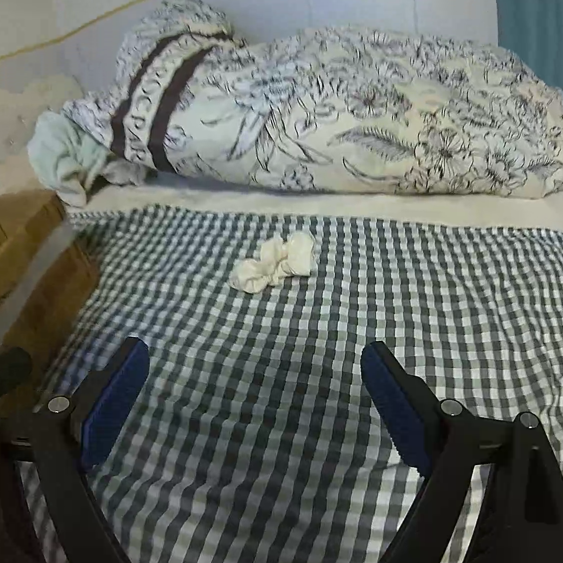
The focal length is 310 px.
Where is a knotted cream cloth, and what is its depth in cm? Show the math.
Location: (280, 258)
Edge pixels: (230, 275), (313, 248)
Span in pixels = sqrt((313 - 230)^2 + (275 - 248)^2) = 87 px
Physical span ≈ 9.3 cm
Depth = focal length * physical span / span in pixels = 310 * 9.3 / 87 = 33.1 cm
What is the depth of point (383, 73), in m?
0.488
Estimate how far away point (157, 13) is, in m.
0.673
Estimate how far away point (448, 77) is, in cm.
49.2
